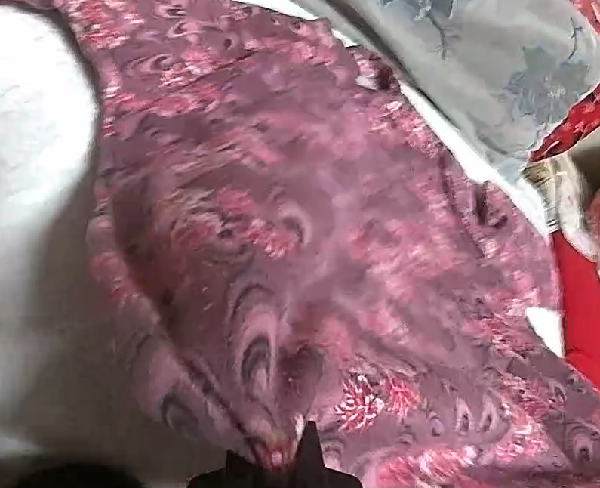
What depth does the camera see pixel (42, 409) at? No need to be exact. Don't use digits.

Twenty-one centimetres.

Any red cloth in view? Answer yes or no.

Yes.

Need to know the nearer one: pixel (404, 254) or pixel (87, 50).

Pixel (87, 50).

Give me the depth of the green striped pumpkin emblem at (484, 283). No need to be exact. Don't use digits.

No green striped pumpkin emblem in view.

